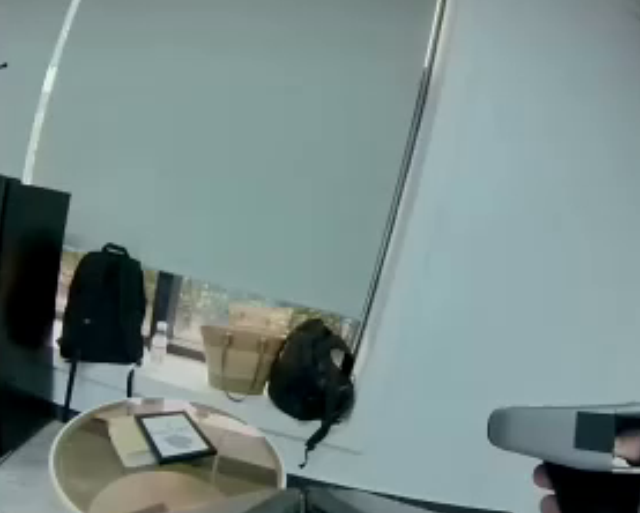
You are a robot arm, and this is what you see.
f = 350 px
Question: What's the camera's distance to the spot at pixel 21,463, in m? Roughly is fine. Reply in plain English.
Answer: The camera is 1.0 m from the spot at pixel 21,463.

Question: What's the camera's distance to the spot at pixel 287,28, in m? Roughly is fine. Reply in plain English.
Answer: The camera is 1.5 m from the spot at pixel 287,28.

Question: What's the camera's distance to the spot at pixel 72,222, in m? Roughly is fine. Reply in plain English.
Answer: The camera is 1.5 m from the spot at pixel 72,222.

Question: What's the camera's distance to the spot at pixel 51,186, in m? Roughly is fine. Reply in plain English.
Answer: The camera is 1.5 m from the spot at pixel 51,186.

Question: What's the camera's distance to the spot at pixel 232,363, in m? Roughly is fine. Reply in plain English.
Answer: The camera is 1.3 m from the spot at pixel 232,363.

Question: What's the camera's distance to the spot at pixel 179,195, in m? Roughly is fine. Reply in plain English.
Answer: The camera is 1.5 m from the spot at pixel 179,195.

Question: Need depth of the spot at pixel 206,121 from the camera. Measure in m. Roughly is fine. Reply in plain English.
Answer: The camera is 1.5 m from the spot at pixel 206,121.

